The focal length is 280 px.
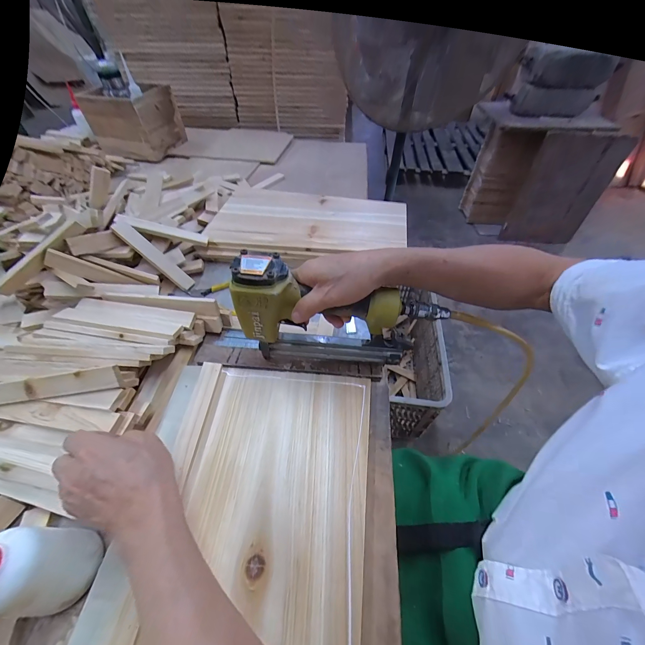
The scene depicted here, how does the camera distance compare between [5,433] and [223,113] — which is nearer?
[5,433]

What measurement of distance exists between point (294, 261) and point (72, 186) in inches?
26.12

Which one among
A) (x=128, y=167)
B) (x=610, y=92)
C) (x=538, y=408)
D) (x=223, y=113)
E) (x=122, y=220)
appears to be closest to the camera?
(x=122, y=220)

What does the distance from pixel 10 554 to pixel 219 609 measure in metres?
0.170

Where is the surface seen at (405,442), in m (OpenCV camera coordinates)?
(0.302, 0.434, 1.018)

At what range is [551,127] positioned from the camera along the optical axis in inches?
55.17

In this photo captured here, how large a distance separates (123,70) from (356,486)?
4.185ft

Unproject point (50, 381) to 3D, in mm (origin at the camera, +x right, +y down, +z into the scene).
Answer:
(-342, 74, 354)

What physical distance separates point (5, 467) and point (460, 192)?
279.4cm

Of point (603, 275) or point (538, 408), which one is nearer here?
point (603, 275)

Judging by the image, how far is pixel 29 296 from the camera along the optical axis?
0.506 metres

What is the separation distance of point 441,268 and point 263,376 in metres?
0.280

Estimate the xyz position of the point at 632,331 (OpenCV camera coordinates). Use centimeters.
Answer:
(25.9, 0.8, 23.5)

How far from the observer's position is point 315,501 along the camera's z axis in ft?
1.038

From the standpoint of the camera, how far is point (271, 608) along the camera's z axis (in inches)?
10.13

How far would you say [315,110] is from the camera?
1108 millimetres

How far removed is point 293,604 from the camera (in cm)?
26.2

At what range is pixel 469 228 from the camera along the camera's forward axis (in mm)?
1816

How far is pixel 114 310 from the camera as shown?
0.454 metres

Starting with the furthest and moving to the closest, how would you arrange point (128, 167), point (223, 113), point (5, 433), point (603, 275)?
point (223, 113) → point (128, 167) → point (5, 433) → point (603, 275)

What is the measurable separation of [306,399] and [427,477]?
0.205 meters

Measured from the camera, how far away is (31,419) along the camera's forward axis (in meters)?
0.350

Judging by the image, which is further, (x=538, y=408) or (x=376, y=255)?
(x=538, y=408)
